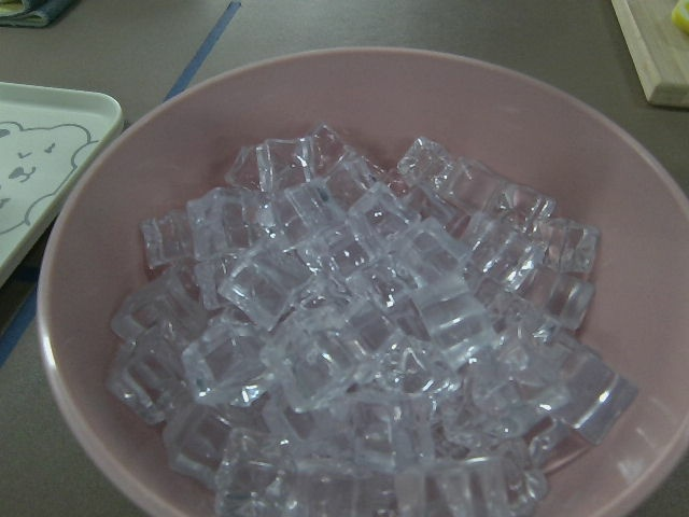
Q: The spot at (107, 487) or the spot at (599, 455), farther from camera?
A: spot at (107, 487)
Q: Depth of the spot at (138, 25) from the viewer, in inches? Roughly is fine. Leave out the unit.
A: 17
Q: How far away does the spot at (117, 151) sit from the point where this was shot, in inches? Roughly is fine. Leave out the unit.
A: 7
